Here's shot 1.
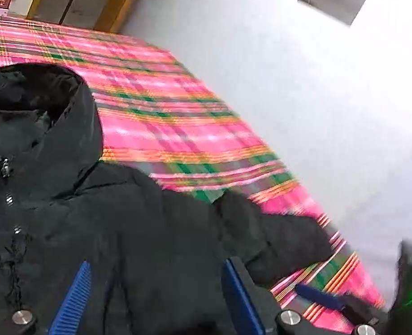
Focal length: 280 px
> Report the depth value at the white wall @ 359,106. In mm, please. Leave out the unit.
1185
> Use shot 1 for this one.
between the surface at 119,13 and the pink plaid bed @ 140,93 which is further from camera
surface at 119,13
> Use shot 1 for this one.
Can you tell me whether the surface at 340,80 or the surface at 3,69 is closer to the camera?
surface at 3,69
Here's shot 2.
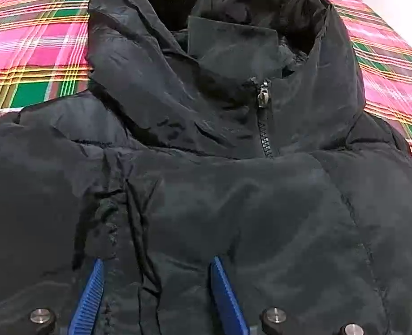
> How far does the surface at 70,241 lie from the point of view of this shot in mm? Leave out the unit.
110
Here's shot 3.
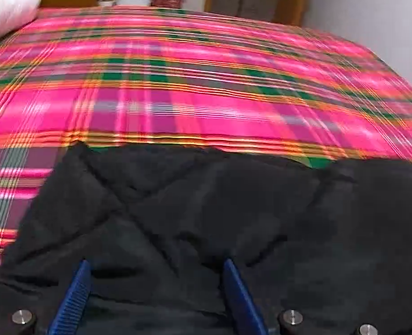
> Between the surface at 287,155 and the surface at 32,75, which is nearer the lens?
surface at 287,155
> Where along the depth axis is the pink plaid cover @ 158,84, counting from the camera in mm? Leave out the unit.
416
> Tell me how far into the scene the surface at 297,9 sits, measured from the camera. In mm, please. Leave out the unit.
1794
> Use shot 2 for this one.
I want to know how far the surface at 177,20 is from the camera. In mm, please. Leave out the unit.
294
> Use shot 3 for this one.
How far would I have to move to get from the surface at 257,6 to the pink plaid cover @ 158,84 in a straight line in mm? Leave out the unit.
2822
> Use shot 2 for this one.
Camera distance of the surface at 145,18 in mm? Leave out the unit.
218
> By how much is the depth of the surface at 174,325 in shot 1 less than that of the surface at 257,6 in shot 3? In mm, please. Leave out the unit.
2369
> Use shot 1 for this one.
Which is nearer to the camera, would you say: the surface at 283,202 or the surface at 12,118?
surface at 12,118
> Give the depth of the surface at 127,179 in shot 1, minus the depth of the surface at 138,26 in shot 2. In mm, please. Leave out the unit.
159
